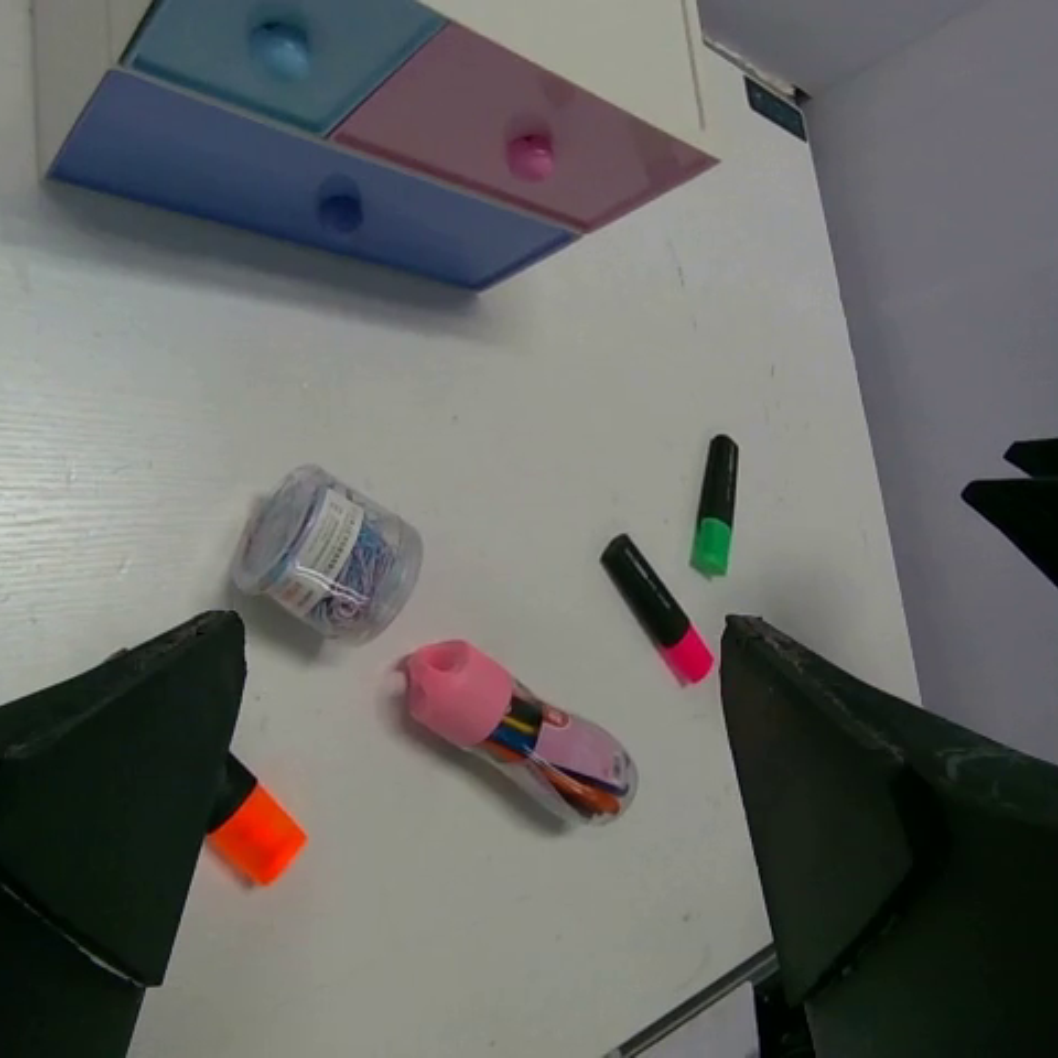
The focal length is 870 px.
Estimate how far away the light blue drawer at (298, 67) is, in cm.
27.6
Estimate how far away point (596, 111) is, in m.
0.327
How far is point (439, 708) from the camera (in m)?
0.381
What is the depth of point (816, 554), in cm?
70.3
